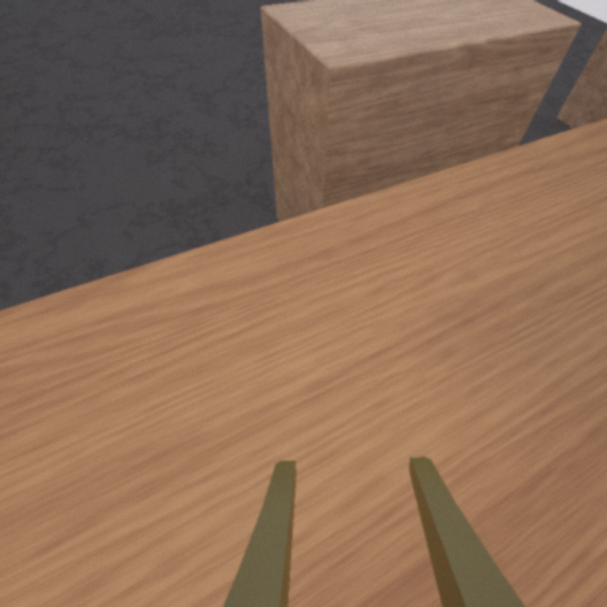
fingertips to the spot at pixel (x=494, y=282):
Right: 10.9cm, then up: 0.7cm, then forward: 15.4cm
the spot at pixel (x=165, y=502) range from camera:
16.1cm
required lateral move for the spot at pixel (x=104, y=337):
Left
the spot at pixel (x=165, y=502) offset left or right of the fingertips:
Left: 7.9cm
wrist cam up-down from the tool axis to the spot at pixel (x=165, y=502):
Down: 5.9cm
